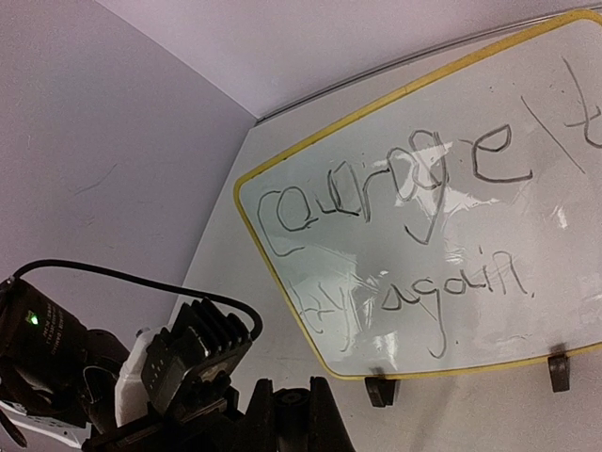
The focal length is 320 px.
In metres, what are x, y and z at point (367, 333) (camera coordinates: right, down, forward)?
(0.061, 0.088, 0.252)

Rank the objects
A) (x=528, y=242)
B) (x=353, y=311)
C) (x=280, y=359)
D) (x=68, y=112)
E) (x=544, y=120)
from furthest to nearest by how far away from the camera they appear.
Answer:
(x=68, y=112) > (x=280, y=359) > (x=353, y=311) > (x=528, y=242) > (x=544, y=120)

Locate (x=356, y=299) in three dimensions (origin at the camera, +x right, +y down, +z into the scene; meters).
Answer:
(0.049, 0.057, 0.245)

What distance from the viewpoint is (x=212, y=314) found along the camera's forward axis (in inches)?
4.78

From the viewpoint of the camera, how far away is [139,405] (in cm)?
13.2

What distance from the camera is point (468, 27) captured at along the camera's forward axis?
1.380 ft

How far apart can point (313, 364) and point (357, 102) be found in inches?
16.69

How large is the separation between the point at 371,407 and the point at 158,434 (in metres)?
0.216

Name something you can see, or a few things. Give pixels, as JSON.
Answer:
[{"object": "glossy whiteboard", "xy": [573, 300]}]

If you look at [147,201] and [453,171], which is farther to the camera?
[147,201]

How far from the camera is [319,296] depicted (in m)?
0.264

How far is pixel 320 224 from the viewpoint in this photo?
237 millimetres

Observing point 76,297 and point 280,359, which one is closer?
point 280,359

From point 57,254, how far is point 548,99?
75.7 centimetres

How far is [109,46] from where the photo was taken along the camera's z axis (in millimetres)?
614

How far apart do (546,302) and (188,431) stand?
227 millimetres

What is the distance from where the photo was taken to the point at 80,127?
0.580m

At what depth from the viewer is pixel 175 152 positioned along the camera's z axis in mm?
733
